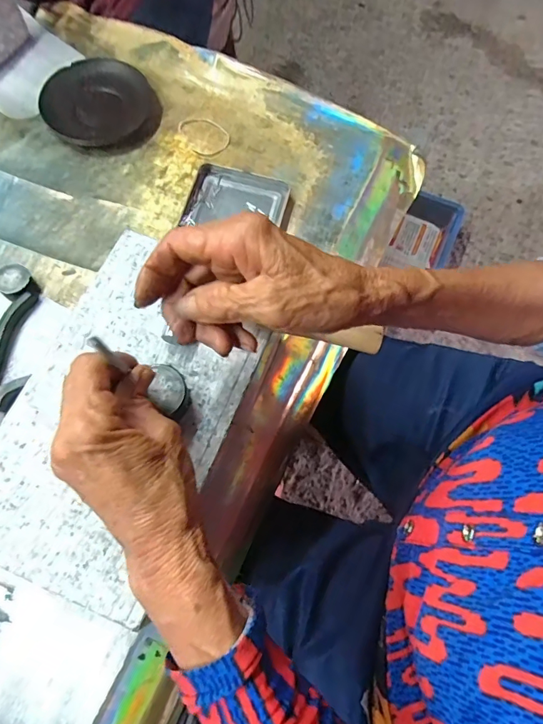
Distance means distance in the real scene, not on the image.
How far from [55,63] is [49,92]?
0.073 metres

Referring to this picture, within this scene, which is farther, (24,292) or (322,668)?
(24,292)

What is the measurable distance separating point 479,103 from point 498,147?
0.584 ft

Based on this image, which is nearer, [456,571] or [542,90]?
[456,571]

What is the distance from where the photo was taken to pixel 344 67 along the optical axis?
1.408m

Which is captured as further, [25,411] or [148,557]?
[25,411]

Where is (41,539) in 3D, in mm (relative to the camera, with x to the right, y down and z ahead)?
(-140, 108, 277)

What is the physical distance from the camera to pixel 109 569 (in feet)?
0.893

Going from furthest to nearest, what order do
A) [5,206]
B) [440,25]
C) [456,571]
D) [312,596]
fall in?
[440,25] > [5,206] > [312,596] > [456,571]

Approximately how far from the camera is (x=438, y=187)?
1190 millimetres

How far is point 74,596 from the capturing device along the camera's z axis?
0.873 ft

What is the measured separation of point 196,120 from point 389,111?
985mm

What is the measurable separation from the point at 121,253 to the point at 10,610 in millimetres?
276

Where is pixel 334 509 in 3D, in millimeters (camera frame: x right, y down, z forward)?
(123, 285, 879)

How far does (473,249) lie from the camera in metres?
1.113

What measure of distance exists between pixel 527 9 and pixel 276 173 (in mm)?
1592

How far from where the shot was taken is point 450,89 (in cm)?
131.4

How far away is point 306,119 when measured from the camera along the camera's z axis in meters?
0.513

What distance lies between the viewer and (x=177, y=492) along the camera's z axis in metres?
0.223

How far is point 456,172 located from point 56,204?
3.538 ft

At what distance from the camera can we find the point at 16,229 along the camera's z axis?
44.8cm

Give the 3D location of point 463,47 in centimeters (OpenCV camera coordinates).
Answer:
(60.0, -98.6, 142.1)

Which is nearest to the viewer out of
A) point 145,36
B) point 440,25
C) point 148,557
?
point 148,557
